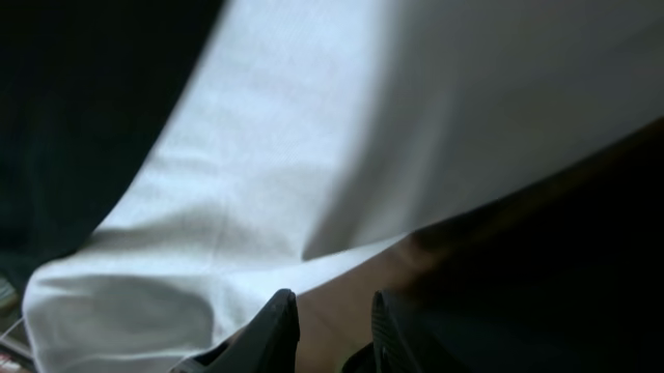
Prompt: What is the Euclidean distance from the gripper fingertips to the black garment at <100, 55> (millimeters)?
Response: 82

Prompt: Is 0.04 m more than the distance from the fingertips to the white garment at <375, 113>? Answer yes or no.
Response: no

